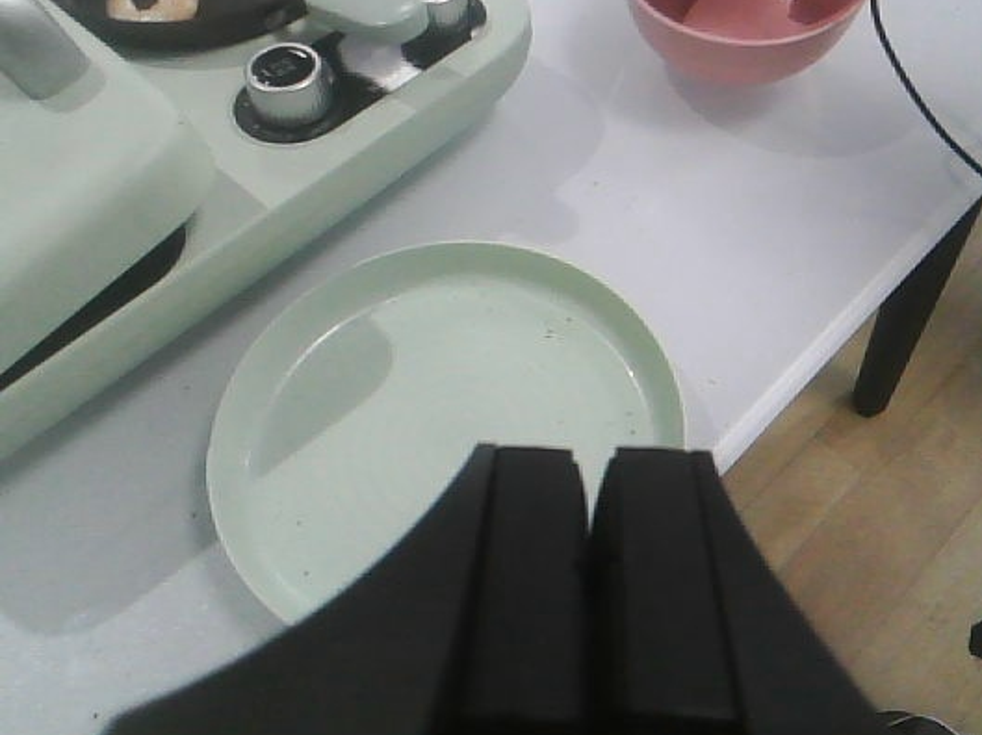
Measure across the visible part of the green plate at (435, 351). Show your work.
True size ~ 18.2 cm
Edge pixels: (211, 489), (637, 316)
Apparent size = sqrt((637 - 211)**2 + (489 - 316)**2) = 460 px
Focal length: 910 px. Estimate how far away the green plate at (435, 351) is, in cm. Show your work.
Distance = focal length * true size / apparent size = 910 * 18.2 / 460 = 36.0 cm
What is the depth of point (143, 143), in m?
0.318
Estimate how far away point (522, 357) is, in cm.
39.8
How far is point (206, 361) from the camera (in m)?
0.396
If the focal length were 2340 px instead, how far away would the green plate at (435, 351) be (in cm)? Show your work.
Distance = focal length * true size / apparent size = 2340 * 18.2 / 460 = 92.6 cm
